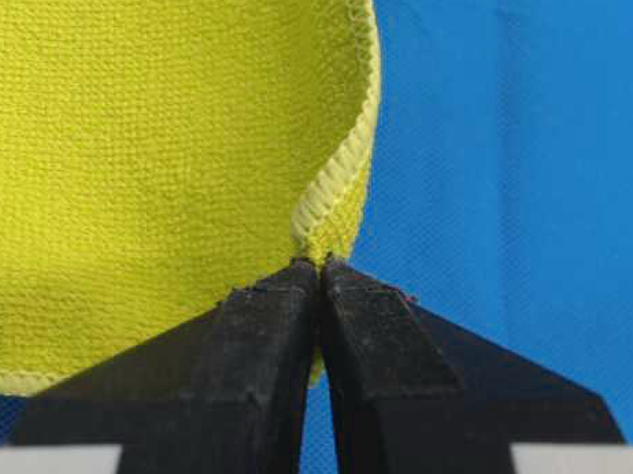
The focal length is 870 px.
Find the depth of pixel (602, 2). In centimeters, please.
24.4 cm.
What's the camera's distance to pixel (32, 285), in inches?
7.3 in.
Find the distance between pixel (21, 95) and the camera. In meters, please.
0.198 m.
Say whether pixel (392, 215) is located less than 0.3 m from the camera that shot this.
Yes.
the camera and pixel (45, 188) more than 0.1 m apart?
Yes.
